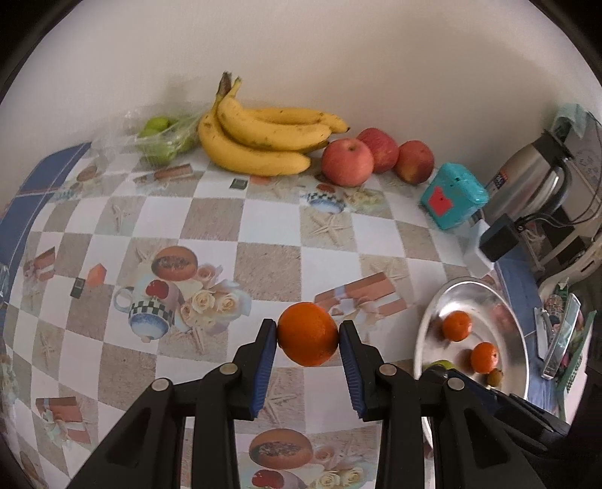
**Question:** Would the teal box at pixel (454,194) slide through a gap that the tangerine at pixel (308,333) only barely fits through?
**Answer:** No

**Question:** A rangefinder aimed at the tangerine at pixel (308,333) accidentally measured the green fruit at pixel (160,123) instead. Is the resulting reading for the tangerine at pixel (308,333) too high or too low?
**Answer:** Too high

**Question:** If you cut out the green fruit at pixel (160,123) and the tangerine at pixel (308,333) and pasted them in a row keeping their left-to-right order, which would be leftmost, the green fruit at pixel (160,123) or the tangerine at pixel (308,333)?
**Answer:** The green fruit

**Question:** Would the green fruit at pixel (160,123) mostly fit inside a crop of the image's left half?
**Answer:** Yes

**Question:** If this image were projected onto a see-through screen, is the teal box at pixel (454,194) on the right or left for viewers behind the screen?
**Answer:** Left

